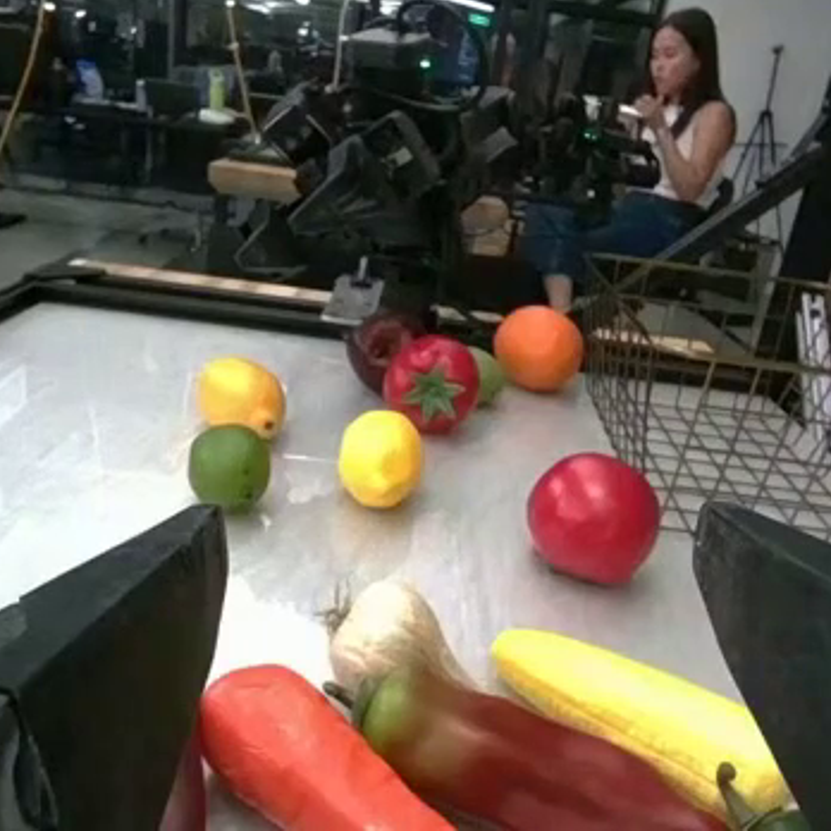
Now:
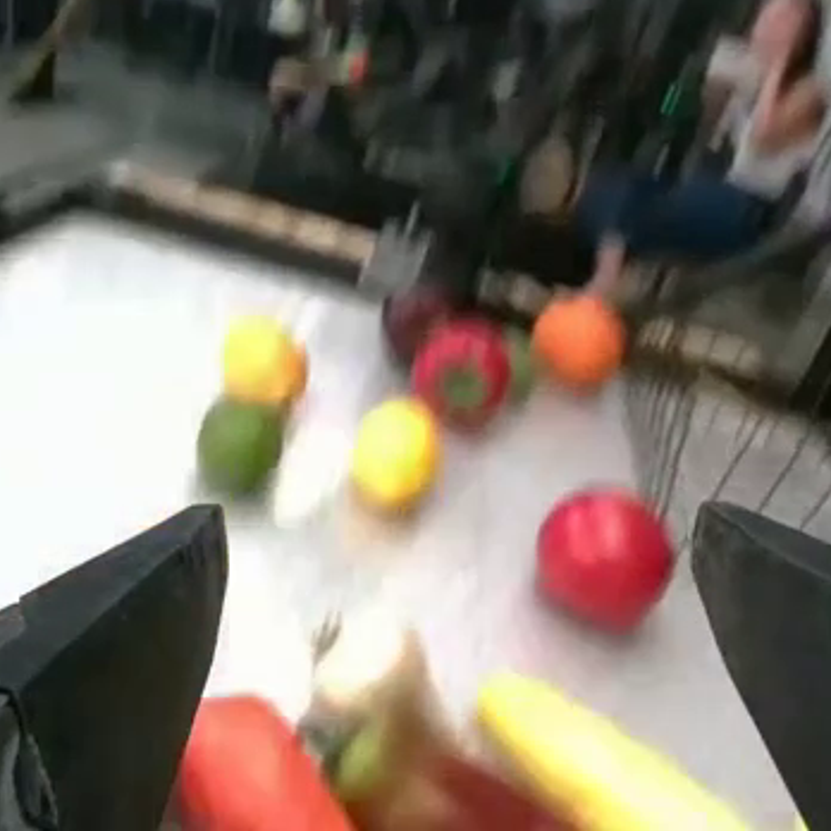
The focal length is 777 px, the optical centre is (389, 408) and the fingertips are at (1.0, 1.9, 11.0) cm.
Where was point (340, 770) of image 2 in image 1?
[369, 720]
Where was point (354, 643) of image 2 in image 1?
[368, 609]
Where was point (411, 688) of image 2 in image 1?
[430, 643]
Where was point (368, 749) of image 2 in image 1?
[395, 698]
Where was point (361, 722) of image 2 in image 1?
[385, 676]
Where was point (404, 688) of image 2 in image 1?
[423, 643]
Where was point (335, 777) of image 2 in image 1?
[365, 727]
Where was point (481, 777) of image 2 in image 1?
[510, 710]
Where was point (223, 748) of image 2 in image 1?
[251, 711]
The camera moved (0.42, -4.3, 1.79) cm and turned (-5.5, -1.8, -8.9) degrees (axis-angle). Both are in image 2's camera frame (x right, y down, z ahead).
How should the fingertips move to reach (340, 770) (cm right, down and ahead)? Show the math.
In image 1: (369, 720)
Lens distortion: small
Corrected for the turn = (369, 720) rotated by (5.5, 1.8, 8.9) degrees = (353, 632)
Parallax in y = 632 - 770 = -138 px
Pixels from centre = 632 - 408 = 224 px
Depth = (focal length * move down - pixels from centre * move ahead) / parallax = (777 * (-4.3) - 224 * 1.79) / (-138) = (-3341.1 - 400.96) / (-138) = -3742.06 / (-138) = 27.1 cm
Right of the camera = (x - centre x) * depth / focal length = (340 - 389) * 27.1 / 777 = -1.7 cm
Down from the camera = (y - centre y) * depth / focal length = (770 - 408) * 27.1 / 777 = 12.6 cm
From the fingertips = (right, down, depth) - fingertips = (-1.7, 12.6, 27.1) - (1.0, 1.9, 11.0) = (-2.7, 10.7, 16.1) cm
Between the fingers? no
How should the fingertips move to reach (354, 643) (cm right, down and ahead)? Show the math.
In image 1: (368, 609)
Lens distortion: small
Corrected for the turn = (368, 609) rotated by (5.5, 1.8, 8.9) degrees = (368, 528)
Parallax in y = 528 - 643 = -115 px
Pixels from centre = 528 - 408 = 120 px
Depth = (focal length * move down - pixels from centre * move ahead) / parallax = (777 * (-4.3) - 120 * 1.79) / (-115) = (-3341.1 - 214.8) / (-115) = -3555.9 / (-115) = 30.9 cm
Right of the camera = (x - centre x) * depth / focal length = (354 - 389) * 30.9 / 777 = -1.4 cm
Down from the camera = (y - centre y) * depth / focal length = (643 - 408) * 30.9 / 777 = 9.3 cm
From the fingertips = (right, down, depth) - fingertips = (-1.4, 9.3, 30.9) - (1.0, 1.9, 11.0) = (-2.4, 7.4, 19.9) cm
Between the fingers? no
